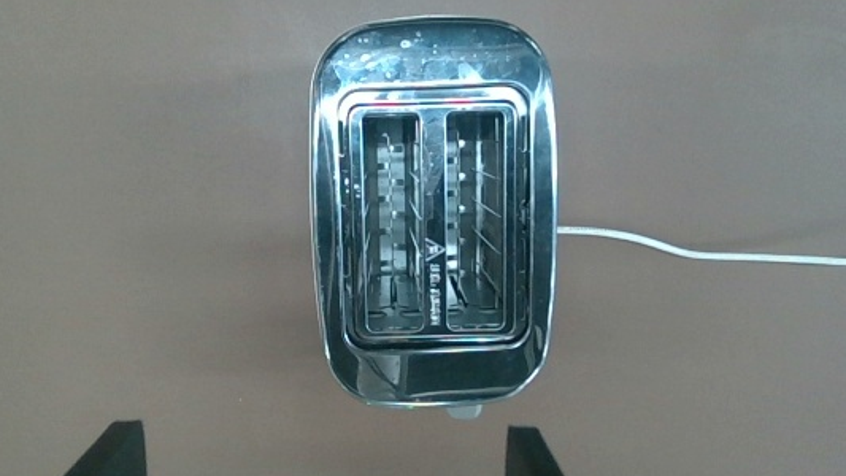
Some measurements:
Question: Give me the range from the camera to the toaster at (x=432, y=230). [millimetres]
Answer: 389 mm

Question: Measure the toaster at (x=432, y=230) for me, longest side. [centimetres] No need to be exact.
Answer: 25 cm

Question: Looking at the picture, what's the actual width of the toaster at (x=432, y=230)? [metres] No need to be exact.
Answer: 0.15 m

